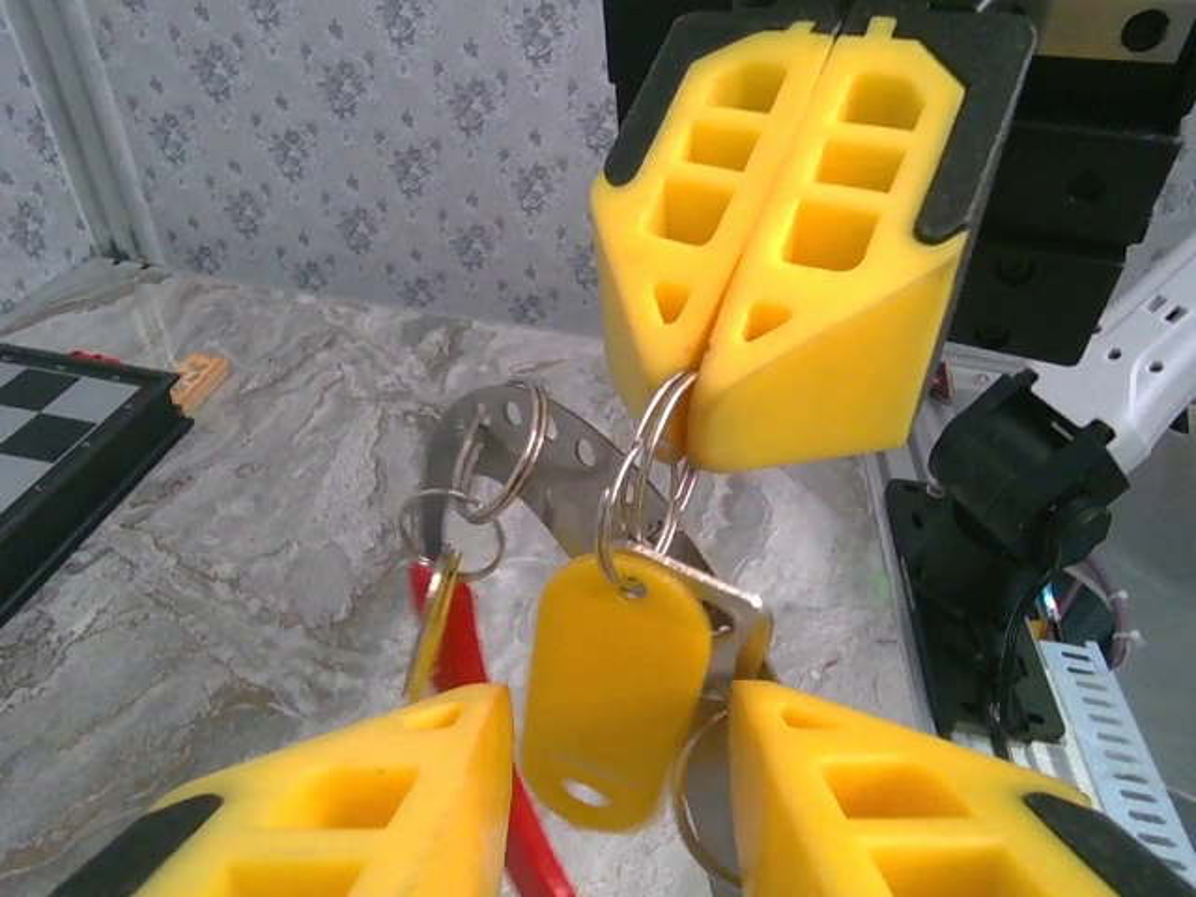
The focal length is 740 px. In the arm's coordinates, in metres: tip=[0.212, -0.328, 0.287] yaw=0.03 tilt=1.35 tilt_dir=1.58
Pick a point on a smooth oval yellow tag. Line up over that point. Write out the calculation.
Smooth oval yellow tag: pixel (617, 683)
Where the gripper would land: (617, 725)
Error right in the picture ≈ 0.000 m
Error up in the picture ≈ 0.003 m
Picture right, in the arm's axes = (cos(yaw), sin(yaw)) = (cos(0.03), sin(0.03)) = (1.000, 0.030)
Picture up, in the arm's axes = (-sin(yaw), cos(yaw)) = (-0.030, 1.000)
Move = error right × picture right + error up × picture up = 0.000 × (1.000, 0.030) + 0.003 × (-0.030, 1.000) = (0.000, 0.003) m
New position = tip + move = (0.212, -0.328) + (0.000, 0.003) = (0.212, -0.325) m
Distance to move = √(0.000² + 0.003²) = 0.003 m
Lined up before moving (within 0.02 m)? 0.003 < 0.02, so yes
